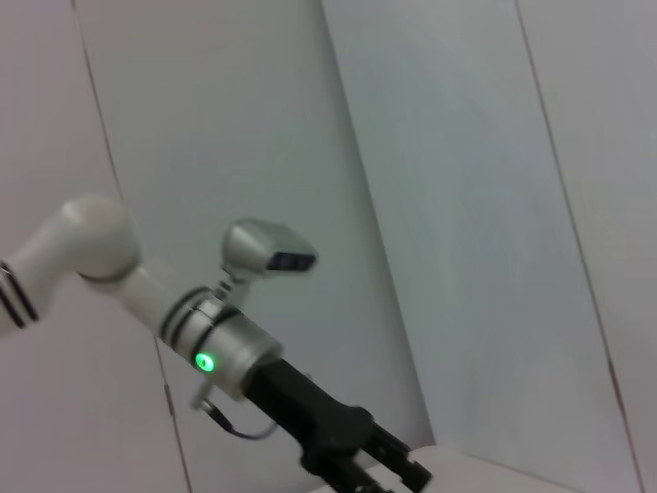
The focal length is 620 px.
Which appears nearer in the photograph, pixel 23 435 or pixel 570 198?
pixel 570 198

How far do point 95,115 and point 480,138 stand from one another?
513 millimetres

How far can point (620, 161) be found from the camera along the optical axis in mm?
491

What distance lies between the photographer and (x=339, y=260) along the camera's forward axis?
3.030ft

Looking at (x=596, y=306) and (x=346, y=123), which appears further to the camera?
(x=346, y=123)

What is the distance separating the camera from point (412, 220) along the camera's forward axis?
0.787 m

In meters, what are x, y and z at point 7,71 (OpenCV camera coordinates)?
(-0.419, -0.227, 0.802)

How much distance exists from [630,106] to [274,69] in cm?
55.1

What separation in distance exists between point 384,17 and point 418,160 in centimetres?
17.2

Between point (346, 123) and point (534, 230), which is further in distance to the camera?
point (346, 123)

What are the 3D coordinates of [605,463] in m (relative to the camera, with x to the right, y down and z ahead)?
(0.254, 0.203, 0.592)

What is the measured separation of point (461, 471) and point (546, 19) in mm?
559

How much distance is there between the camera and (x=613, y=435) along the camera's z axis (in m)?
0.571

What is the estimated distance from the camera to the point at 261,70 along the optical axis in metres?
0.895

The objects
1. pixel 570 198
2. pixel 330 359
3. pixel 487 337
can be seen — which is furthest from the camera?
pixel 330 359

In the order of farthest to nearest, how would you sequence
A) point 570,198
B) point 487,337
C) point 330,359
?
1. point 330,359
2. point 487,337
3. point 570,198

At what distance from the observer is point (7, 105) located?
0.799 m

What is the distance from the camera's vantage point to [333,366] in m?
0.916

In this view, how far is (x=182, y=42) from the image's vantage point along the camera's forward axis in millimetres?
860

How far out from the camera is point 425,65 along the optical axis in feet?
2.256

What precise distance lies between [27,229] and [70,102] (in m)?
0.177

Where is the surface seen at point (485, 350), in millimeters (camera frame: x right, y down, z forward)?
(172, 117, 718)

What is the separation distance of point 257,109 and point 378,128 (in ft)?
0.626
